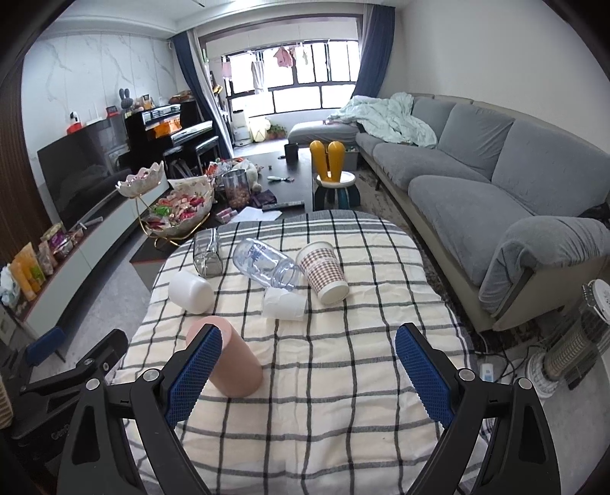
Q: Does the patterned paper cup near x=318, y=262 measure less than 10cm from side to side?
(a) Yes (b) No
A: a
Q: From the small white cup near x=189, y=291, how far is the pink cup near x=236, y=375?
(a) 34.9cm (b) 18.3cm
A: b
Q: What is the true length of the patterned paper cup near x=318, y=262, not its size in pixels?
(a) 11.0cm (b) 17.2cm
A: a
